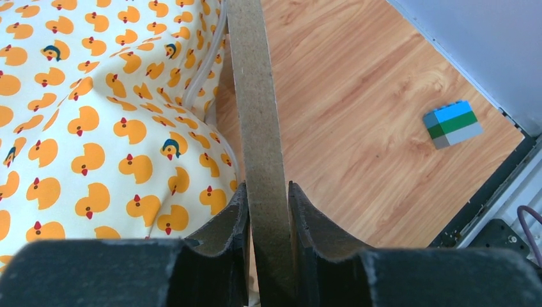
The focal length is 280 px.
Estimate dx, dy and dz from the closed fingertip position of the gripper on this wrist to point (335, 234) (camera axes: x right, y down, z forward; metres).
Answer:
(0.019, 0.006, -0.068)

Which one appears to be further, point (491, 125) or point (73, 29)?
point (491, 125)

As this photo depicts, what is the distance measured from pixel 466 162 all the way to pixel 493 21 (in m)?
0.234

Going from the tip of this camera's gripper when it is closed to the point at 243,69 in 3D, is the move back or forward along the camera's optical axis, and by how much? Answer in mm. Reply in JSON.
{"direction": "back", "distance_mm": 34}

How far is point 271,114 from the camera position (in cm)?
11.2

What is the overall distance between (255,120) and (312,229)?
0.163 ft

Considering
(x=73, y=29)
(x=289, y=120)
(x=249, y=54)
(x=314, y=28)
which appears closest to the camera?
(x=249, y=54)

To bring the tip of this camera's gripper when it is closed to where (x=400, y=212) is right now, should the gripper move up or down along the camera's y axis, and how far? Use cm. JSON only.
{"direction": "down", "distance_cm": 7.0}

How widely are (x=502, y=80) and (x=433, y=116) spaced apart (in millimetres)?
185

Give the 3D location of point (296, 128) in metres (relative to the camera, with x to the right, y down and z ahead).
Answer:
(0.032, -0.044, 0.440)

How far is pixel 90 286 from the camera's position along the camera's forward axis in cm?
3.1

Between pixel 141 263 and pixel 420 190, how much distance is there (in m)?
0.476

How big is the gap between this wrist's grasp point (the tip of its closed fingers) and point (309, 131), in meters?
0.302

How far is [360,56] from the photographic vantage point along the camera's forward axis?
475mm

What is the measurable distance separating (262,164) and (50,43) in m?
0.278

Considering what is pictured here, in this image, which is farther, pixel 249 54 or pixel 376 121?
pixel 376 121

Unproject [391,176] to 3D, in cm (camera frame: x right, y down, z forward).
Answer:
(18.4, 3.3, 43.8)

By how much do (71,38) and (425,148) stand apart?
0.492m

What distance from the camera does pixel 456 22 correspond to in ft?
1.615

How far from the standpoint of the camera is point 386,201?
43.0cm

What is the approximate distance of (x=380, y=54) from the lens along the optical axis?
480mm

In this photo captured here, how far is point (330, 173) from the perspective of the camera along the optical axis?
43.1 cm

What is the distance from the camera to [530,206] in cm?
44.9

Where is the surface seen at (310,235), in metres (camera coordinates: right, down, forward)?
(0.010, 0.023, 0.080)

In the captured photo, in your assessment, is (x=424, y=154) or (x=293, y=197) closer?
(x=293, y=197)

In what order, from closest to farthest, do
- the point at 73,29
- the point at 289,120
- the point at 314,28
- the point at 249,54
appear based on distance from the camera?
the point at 249,54
the point at 73,29
the point at 289,120
the point at 314,28

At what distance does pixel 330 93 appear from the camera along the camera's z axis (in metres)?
0.457
